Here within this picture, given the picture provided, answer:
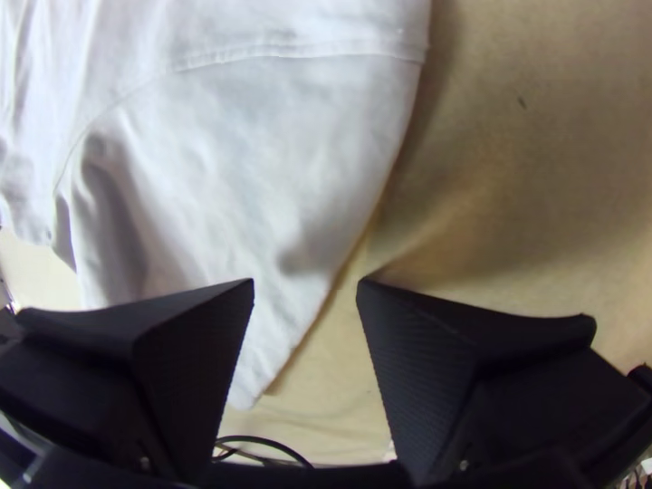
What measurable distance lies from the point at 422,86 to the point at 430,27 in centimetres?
1.9

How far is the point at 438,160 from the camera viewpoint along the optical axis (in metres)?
0.089

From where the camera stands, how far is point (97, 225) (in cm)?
12.1

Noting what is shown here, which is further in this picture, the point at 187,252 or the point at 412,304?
the point at 187,252

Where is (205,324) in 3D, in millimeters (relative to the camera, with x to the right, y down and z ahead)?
(-28, 20, 69)

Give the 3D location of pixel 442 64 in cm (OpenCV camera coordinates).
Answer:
(3.5, -5.1, 7.4)

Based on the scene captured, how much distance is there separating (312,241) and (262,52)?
0.217 feet

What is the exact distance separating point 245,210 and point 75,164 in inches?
3.90

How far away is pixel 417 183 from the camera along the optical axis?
9.4 centimetres

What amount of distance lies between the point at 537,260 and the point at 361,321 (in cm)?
7.1

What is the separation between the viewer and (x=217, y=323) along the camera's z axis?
0.077 metres

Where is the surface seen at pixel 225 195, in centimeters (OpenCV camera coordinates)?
(-3.7, -1.8, 10.9)

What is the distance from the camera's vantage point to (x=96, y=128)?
0.358ft

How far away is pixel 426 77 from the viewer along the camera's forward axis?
7.8 cm

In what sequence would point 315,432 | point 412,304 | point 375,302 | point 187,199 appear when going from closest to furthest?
point 412,304, point 375,302, point 187,199, point 315,432

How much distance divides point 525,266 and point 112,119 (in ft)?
0.591

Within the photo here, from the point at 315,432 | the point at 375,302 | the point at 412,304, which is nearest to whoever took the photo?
the point at 412,304

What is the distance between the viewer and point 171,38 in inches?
3.27

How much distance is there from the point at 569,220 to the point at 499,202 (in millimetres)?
31

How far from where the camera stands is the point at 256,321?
0.138m

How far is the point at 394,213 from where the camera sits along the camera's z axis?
10.1 centimetres

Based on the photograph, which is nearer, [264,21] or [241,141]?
[264,21]
